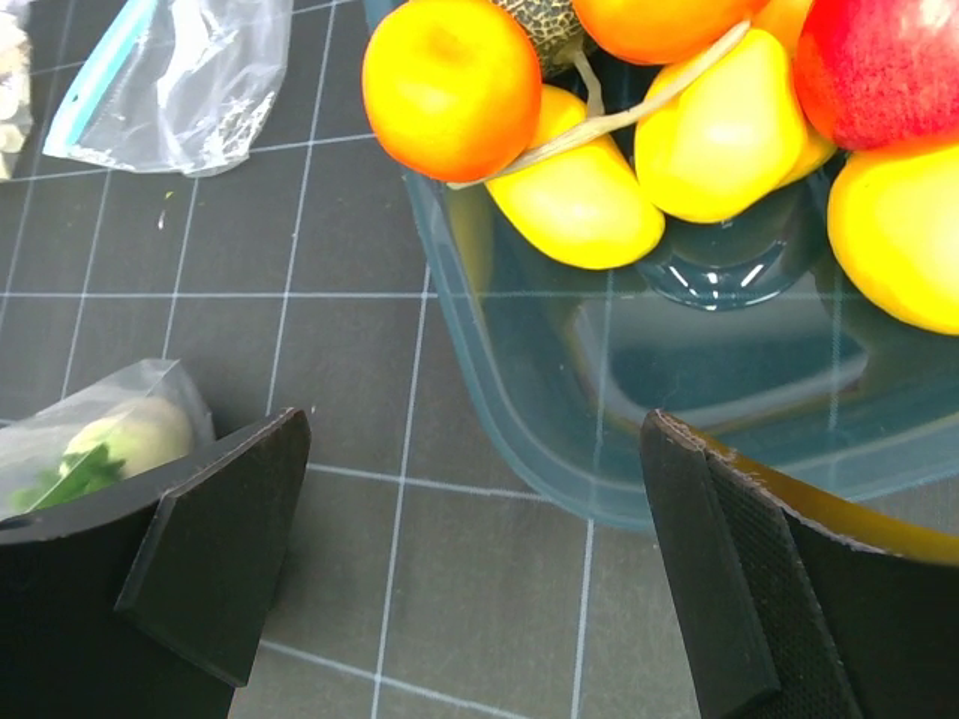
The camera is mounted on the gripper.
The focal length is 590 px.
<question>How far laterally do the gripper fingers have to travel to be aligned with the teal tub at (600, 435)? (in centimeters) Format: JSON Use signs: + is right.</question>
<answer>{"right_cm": 6.2}</answer>
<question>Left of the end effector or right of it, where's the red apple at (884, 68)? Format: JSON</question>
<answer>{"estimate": "right"}</answer>
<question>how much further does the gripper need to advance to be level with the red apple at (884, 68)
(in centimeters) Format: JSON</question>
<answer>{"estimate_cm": 11.0}</answer>
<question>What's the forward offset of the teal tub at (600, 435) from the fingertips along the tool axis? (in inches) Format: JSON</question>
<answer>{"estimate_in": 3.1}</answer>
